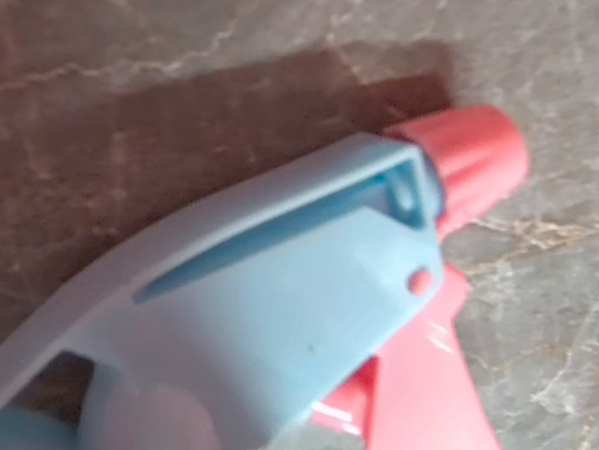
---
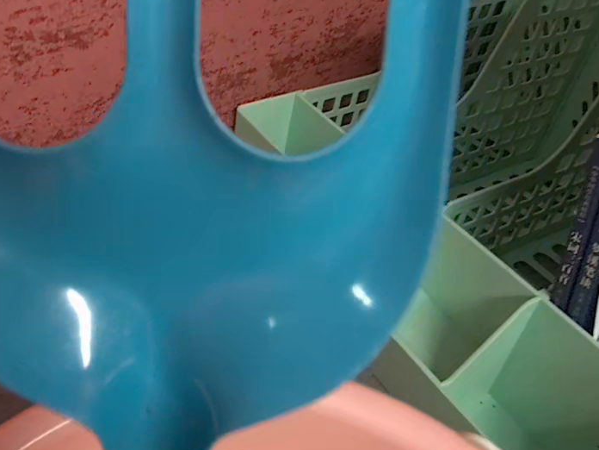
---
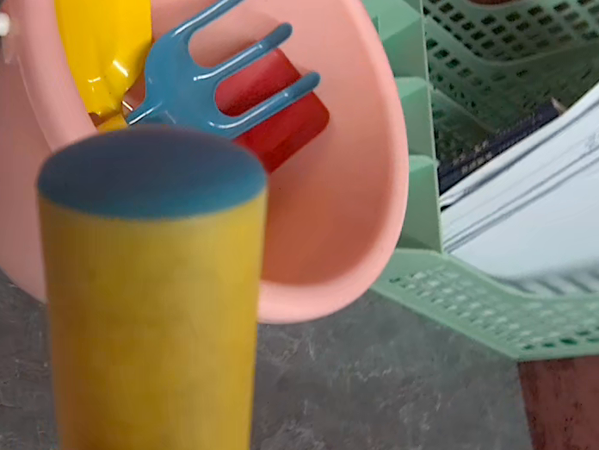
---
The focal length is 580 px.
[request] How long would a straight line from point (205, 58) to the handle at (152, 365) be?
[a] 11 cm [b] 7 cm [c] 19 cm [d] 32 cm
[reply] [d] 32 cm
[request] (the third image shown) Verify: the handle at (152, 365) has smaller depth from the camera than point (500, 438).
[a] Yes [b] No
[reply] [a] Yes
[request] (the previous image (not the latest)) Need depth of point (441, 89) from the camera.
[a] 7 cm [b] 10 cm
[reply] [b] 10 cm
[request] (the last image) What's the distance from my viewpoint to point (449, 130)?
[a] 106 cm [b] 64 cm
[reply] [b] 64 cm
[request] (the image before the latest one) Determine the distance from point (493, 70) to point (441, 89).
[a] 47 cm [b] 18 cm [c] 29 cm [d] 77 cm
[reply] [a] 47 cm
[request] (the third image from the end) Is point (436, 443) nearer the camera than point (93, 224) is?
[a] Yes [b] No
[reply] [b] No
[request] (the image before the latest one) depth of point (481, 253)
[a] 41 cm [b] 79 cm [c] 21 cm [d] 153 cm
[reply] [a] 41 cm
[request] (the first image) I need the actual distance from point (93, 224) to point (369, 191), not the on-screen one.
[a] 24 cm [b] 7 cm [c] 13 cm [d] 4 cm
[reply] [d] 4 cm
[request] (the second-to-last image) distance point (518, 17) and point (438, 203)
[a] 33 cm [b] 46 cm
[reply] [b] 46 cm
